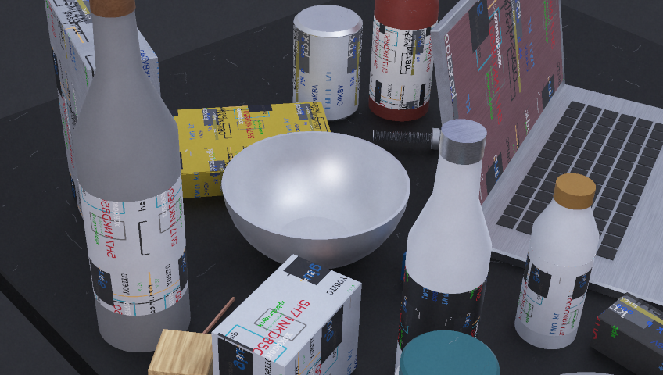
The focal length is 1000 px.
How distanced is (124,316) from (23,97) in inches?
76.91

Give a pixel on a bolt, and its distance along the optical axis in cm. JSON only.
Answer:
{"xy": [410, 137], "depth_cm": 105.6}

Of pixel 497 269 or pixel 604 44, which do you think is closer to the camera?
pixel 497 269

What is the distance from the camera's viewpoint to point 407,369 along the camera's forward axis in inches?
24.30

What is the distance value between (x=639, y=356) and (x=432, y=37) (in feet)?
1.002

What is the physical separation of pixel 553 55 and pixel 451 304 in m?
0.493

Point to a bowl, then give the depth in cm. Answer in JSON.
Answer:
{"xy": [315, 196], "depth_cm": 96.3}

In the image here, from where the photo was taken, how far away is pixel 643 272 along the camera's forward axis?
0.888 m

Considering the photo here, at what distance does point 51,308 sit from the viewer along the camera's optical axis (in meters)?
0.842

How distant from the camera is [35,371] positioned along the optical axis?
1.806 m

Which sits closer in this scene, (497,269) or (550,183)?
(497,269)

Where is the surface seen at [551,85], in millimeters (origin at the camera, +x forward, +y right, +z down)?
(1116, 247, -114)

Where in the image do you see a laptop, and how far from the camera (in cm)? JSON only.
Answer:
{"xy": [553, 138], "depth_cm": 106.4}

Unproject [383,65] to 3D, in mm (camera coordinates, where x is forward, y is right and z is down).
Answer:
(1077, 56, -132)

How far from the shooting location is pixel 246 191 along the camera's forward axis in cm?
92.9

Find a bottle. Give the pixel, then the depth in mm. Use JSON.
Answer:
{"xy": [130, 191], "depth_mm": 711}

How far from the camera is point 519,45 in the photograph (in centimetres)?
100.3

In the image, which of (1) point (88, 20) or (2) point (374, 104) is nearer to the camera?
(1) point (88, 20)

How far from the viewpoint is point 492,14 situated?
92.5 cm

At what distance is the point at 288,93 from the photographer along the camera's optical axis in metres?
1.151

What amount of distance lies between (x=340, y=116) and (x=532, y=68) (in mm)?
212
